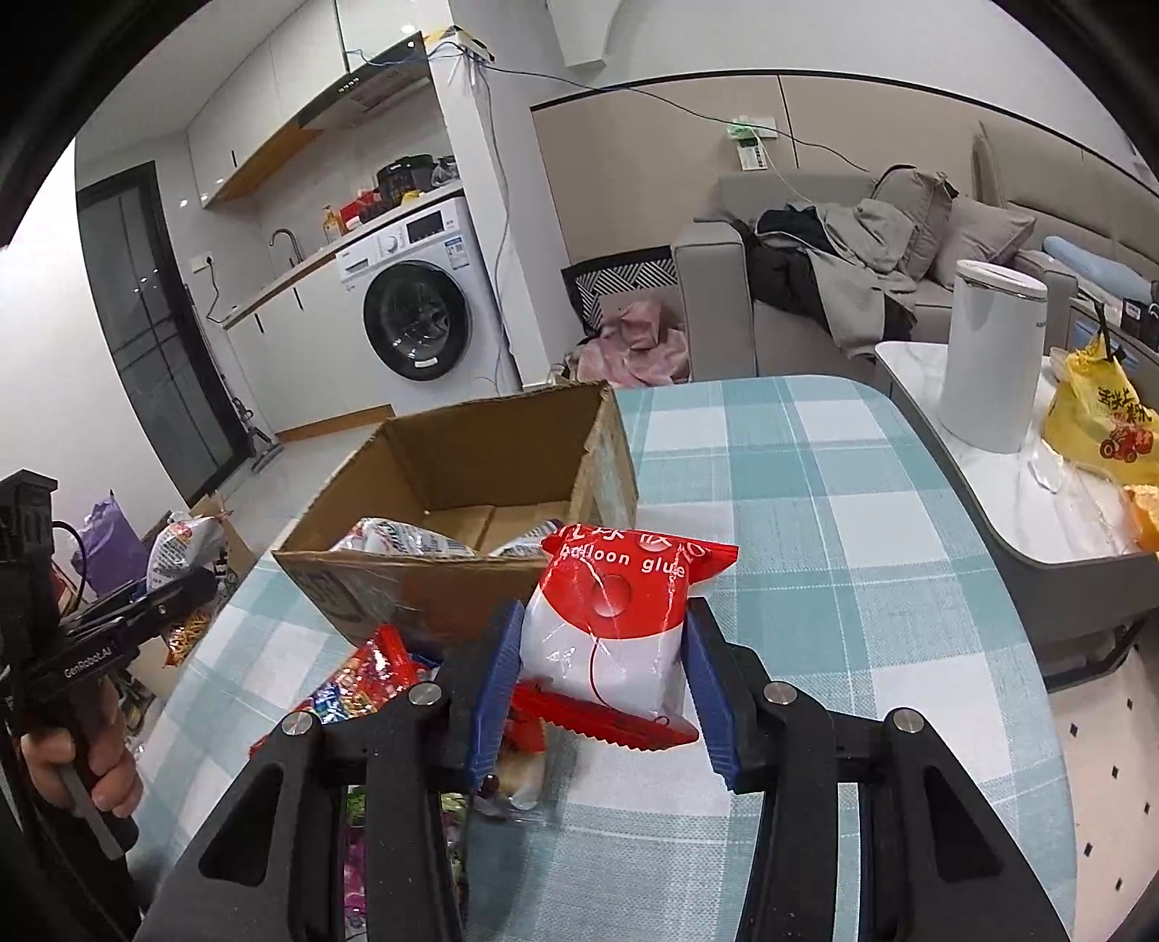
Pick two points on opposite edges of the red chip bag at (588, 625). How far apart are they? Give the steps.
Actual size: about 4.1 cm
Edge pixels: (526, 612), (679, 646)
Size in pixels = sqrt((679 - 526)^2 + (646 - 612)^2) = 157 px
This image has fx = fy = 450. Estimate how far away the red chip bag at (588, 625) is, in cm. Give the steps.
Depth = focal length * actual size / size in pixels = 450 * 4.1 / 157 = 11.8 cm
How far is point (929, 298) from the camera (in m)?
1.013
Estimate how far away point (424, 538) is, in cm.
28.2
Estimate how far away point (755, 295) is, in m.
1.154
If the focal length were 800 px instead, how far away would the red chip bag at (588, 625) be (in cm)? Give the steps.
Depth = focal length * actual size / size in pixels = 800 * 4.1 / 157 = 20.9 cm
